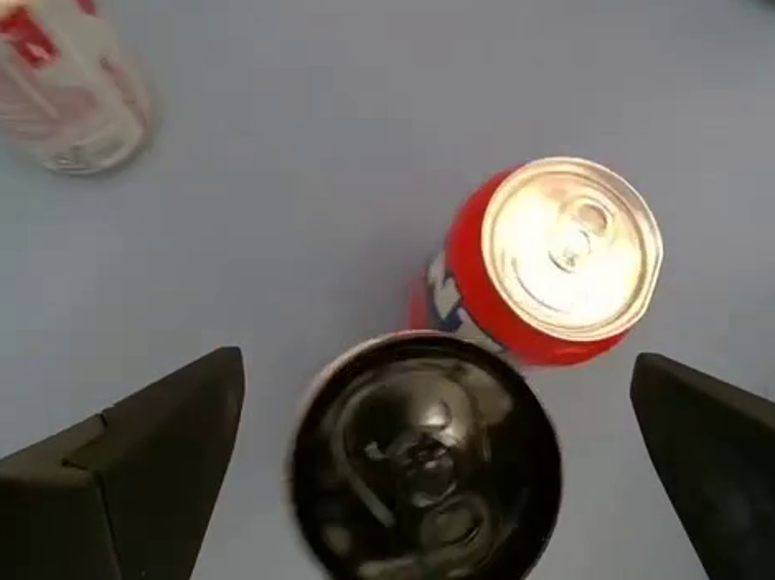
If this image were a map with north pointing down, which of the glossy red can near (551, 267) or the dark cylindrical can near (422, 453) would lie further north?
The dark cylindrical can.
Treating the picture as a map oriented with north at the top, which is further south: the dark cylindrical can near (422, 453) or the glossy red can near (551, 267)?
The dark cylindrical can.
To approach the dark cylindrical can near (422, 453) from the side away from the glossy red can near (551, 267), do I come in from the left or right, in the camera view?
Left.
